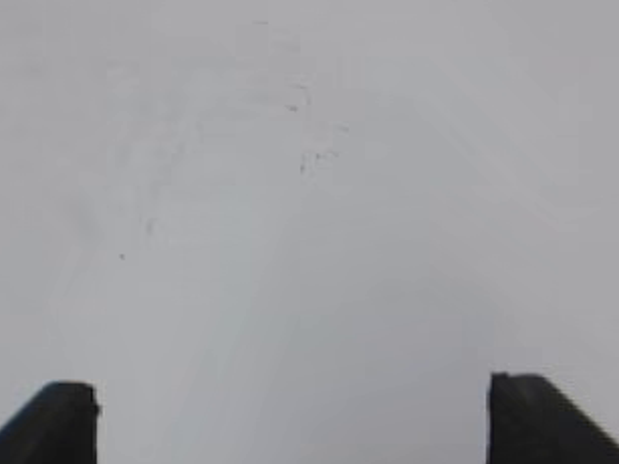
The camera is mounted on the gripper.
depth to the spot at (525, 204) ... 44 centimetres.
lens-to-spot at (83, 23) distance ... 51 centimetres.
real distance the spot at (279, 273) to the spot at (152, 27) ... 17 centimetres.
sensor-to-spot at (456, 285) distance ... 42 centimetres.
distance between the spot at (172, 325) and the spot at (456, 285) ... 12 centimetres.
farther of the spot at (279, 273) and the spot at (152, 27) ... The spot at (152, 27).
